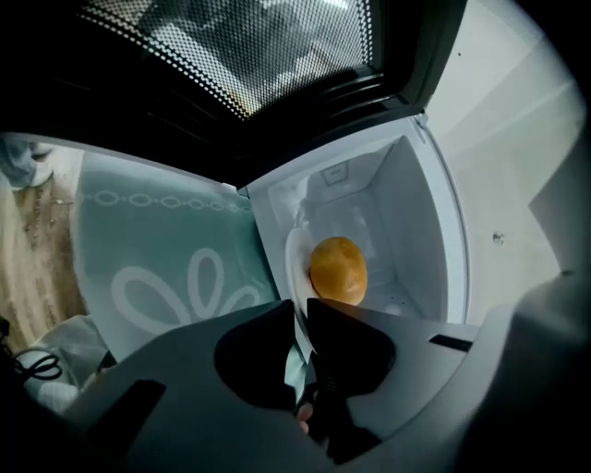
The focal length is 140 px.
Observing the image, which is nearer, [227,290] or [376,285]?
[227,290]

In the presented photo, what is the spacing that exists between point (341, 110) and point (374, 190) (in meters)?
0.282

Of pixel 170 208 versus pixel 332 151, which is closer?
pixel 170 208

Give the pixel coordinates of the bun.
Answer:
(337,271)

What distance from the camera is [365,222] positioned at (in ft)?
1.218

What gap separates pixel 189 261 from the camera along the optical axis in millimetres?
102

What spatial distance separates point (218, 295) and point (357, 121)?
0.680 ft

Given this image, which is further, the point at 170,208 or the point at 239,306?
the point at 239,306

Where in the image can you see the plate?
(294, 262)

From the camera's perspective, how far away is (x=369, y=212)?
0.362 meters

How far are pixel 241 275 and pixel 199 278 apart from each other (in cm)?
5.2

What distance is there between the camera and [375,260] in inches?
14.69

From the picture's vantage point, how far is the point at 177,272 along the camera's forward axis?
90mm

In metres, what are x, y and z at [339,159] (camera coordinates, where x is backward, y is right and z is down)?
(-0.145, 0.048, -0.085)

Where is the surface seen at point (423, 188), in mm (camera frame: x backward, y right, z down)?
(-120, 140, -50)

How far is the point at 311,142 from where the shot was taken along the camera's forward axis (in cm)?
12.1

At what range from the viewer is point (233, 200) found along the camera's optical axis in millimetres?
167

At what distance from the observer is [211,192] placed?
138mm

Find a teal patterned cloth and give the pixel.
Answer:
[156,269]

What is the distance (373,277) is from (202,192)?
44.4 cm
